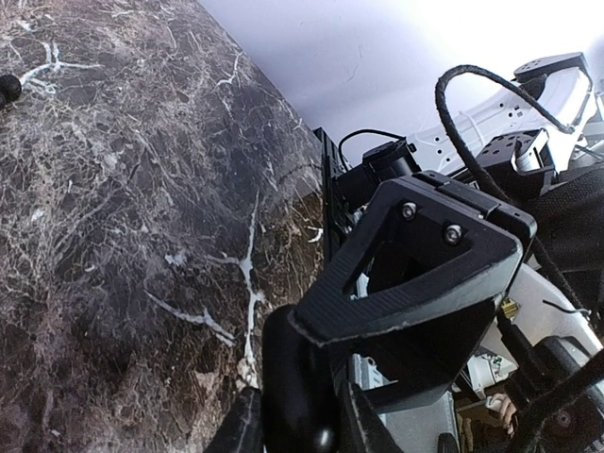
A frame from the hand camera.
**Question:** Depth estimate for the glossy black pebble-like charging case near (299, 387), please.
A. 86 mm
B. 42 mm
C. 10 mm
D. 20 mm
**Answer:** A

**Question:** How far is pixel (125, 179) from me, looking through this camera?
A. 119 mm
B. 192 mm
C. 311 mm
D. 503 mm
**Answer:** B

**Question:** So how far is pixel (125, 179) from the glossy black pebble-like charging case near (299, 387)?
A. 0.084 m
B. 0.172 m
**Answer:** B

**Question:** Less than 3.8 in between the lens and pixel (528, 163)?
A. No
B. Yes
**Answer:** A

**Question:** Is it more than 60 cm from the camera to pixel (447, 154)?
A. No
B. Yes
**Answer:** A

